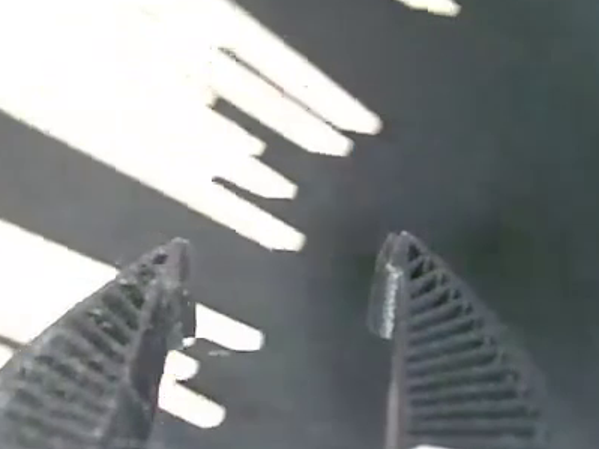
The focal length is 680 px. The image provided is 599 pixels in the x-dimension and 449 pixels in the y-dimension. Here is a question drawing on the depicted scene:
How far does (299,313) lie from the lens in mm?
192

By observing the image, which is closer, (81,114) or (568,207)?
(81,114)

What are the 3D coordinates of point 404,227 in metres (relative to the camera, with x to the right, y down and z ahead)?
(0.029, 0.001, 0.194)

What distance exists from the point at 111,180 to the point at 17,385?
0.09 meters

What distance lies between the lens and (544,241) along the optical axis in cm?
20.2

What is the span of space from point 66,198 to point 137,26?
0.161ft

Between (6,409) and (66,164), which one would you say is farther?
(66,164)

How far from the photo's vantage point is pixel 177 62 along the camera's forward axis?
17.4 cm

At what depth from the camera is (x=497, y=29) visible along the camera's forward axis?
7.42 inches

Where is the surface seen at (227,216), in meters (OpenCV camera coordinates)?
(-0.019, -0.002, 0.184)

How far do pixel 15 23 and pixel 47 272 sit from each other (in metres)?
0.07

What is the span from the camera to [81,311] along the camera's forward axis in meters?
0.11

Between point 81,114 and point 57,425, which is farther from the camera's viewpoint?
point 81,114

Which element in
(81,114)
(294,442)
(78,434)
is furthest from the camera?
(294,442)

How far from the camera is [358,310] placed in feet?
0.64

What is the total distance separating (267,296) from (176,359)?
30 millimetres

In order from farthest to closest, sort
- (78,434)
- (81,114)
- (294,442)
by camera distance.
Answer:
(294,442)
(81,114)
(78,434)

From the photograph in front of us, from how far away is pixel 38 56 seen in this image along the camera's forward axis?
0.547 ft

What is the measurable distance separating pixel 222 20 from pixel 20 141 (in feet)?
0.20

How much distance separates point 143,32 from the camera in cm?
17.1

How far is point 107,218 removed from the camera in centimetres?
17.8

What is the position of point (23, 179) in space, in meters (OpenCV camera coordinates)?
(-0.072, -0.012, 0.172)
